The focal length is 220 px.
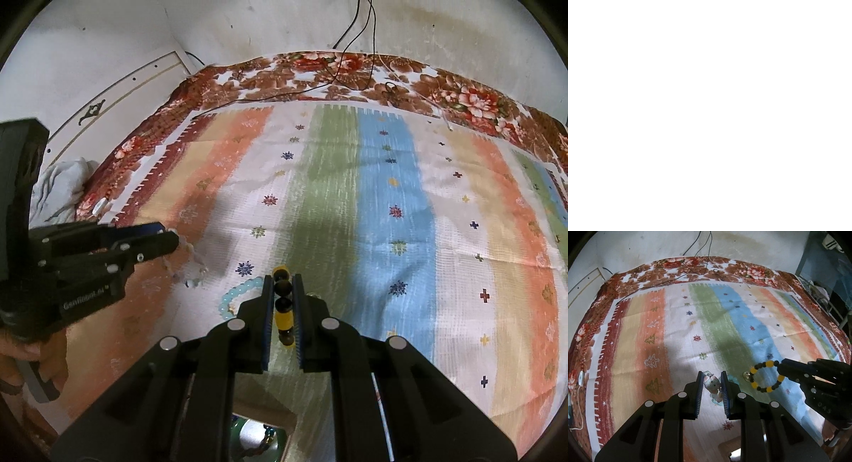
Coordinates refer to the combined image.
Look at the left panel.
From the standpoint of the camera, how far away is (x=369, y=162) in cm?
35.7

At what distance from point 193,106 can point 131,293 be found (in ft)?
2.223

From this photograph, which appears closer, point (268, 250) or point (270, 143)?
point (268, 250)

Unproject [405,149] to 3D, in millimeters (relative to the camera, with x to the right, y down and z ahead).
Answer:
(245, -163, 370)

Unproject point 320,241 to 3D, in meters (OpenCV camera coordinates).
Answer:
(0.047, 0.015, 0.281)

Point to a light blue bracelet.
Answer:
[241,288]

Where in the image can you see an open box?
(262, 433)

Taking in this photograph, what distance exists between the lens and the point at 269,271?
0.266m

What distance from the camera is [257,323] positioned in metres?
0.082

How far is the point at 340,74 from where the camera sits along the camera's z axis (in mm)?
617

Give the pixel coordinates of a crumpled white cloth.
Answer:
(59,188)

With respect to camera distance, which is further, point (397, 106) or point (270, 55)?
point (270, 55)

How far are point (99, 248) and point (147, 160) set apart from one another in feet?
1.594

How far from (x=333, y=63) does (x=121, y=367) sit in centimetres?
105.9

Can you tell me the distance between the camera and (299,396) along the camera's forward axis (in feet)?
0.577

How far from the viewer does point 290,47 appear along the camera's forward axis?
72.6 centimetres

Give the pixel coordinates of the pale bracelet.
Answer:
(193, 280)

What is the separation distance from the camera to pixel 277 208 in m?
0.325

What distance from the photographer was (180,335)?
0.224 m

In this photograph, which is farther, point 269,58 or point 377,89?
point 269,58

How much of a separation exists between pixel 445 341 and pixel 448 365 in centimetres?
3.1
